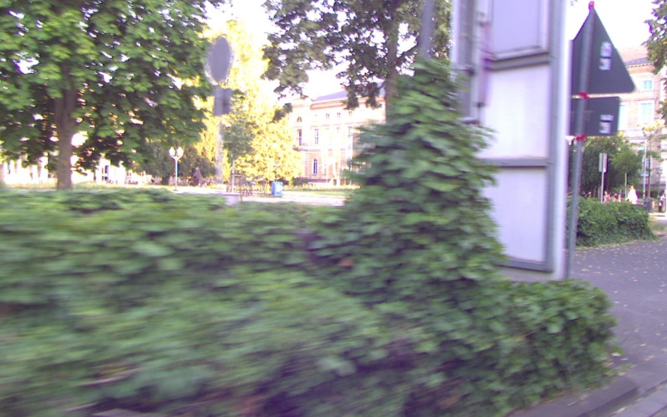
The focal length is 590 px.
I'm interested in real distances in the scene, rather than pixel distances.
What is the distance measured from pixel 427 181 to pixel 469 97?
2.14 feet

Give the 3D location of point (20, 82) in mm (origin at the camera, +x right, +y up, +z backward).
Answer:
(-7322, 2818, -13291)

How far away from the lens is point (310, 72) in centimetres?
1530

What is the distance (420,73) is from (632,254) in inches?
428

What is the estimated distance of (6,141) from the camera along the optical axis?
568 inches

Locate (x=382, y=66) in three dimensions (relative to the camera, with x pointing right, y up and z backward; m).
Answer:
(1.38, 3.94, -17.14)

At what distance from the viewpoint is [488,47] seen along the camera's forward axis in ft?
13.9

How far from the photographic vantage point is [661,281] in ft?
31.5

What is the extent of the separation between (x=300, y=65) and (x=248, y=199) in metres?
7.98

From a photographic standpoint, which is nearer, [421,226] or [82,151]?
[421,226]

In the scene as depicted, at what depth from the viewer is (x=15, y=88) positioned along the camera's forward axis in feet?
43.2

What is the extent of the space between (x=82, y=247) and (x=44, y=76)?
466 inches

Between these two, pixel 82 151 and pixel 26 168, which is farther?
pixel 82 151

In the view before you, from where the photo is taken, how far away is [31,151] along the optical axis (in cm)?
1713

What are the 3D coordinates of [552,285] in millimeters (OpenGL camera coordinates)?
(3117, -1050, -8827)

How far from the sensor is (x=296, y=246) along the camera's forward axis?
12.1ft

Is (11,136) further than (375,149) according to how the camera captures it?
Yes

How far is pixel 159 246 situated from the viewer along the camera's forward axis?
301cm

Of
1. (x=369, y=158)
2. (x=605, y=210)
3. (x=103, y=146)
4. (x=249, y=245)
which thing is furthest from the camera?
(x=103, y=146)

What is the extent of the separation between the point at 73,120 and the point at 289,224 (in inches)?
551

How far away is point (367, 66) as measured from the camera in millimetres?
17362

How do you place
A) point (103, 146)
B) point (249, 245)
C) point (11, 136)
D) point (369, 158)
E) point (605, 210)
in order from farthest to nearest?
point (103, 146)
point (605, 210)
point (11, 136)
point (369, 158)
point (249, 245)

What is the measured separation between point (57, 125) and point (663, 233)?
17.2 metres
